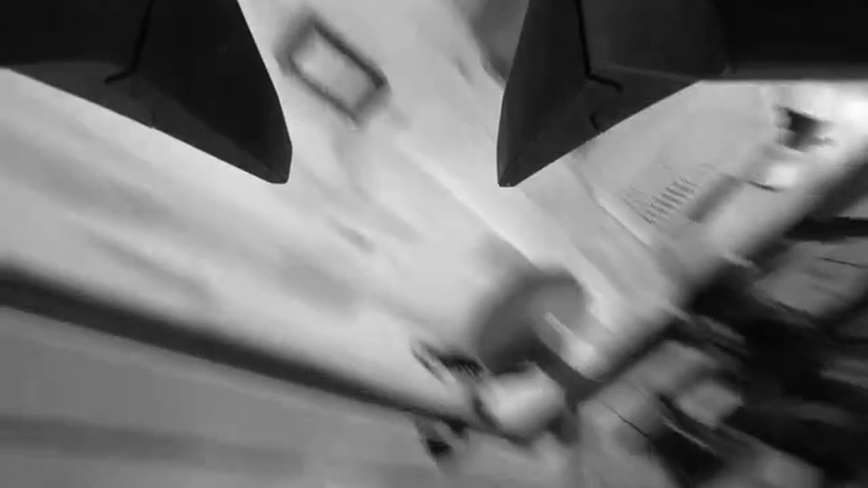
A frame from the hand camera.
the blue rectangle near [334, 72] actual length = 2.7 inches
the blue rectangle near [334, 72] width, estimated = 1.5 inches
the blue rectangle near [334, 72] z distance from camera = 10.7 inches
